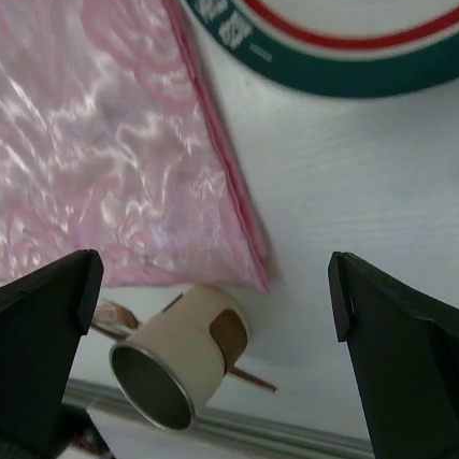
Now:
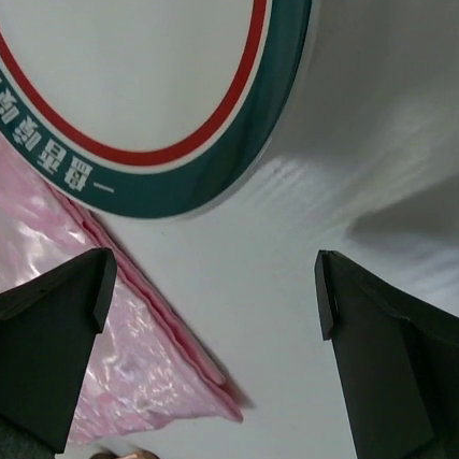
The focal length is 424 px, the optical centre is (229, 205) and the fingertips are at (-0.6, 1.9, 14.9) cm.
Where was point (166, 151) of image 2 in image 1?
[334, 40]
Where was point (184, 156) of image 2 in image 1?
[352, 53]
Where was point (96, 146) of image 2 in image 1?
[263, 10]
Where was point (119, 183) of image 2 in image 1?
[280, 54]
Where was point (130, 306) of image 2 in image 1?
[202, 170]
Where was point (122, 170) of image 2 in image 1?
[284, 42]
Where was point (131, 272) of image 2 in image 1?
[222, 137]
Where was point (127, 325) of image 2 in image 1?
[189, 185]
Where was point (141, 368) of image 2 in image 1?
[181, 229]
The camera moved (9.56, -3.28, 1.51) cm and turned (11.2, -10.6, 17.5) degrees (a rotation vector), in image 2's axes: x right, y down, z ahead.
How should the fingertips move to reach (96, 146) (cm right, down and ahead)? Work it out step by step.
Same point in image 1: (263, 10)
Lens distortion: small
With the camera's turn undone = (263, 10) rotated by (-11.2, 10.6, -17.5) degrees = (292, 87)
Parallax in x = 292 - 96 = 196 px
Pixels from centre = 292 - 229 = 63 px
Depth = (focal length * move right - pixels from centre * move ahead) / parallax = (424 * 9.56 - 63 * 1.51) / 196 = (4053.44 - 95.13) / 196 = 3958.31 / 196 = 20.2 cm
Right of the camera = (x - centre x) * depth / focal length = (96 - 229) * 20.2 / 424 = -6.3 cm
Down from the camera = (y - centre y) * depth / focal length = (146 - 205) * 20.2 / 424 = -2.8 cm
Offset = (right, down, depth) - fingertips = (-6.3, -2.8, 20.2) - (-0.6, 1.9, 14.9) = (-5.7, -4.7, 5.3) cm
Between the fingers? no
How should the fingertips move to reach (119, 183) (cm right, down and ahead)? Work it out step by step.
Same point in image 1: (280, 54)
Lens distortion: small
With the camera's turn undone = (280, 54) rotated by (-11.2, 10.6, -17.5) degrees = (321, 119)
Parallax in x = 321 - 119 = 202 px
Pixels from centre = 321 - 229 = 92 px
Depth = (focal length * move right - pixels from centre * move ahead) / parallax = (424 * 9.56 - 92 * 1.51) / 202 = (4053.44 - 138.92) / 202 = 3914.52 / 202 = 19.4 cm
Right of the camera = (x - centre x) * depth / focal length = (119 - 229) * 19.4 / 424 = -5.0 cm
Down from the camera = (y - centre y) * depth / focal length = (183 - 205) * 19.4 / 424 = -1.0 cm
Offset = (right, down, depth) - fingertips = (-5.0, -1.0, 19.4) - (-0.6, 1.9, 14.9) = (-4.4, -2.9, 4.5) cm
Between the fingers? no
